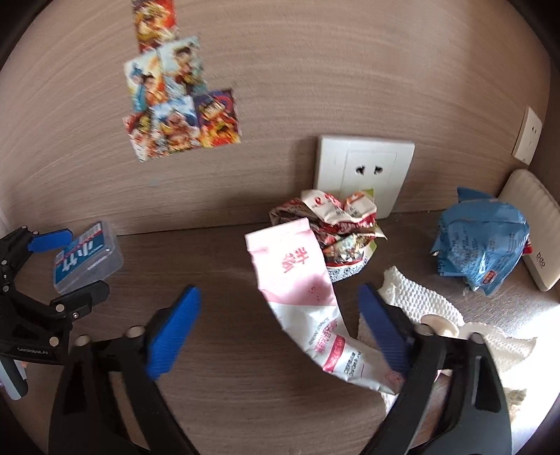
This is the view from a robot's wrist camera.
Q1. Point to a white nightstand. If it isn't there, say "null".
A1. null

Q2. What's the distance to the crumpled printed wrapper located at (336,227) from the camera position? (Unit: cm) No need to be exact. Leave out the unit. If it isn't there, say "null".
A2. 13

Q3. Can you measure pixel (240,257) to the wall socket located at (363,171)? (Unit: cm) No need to be exact. Leave out the unit. If it isn't there, say "null".
A3. 12

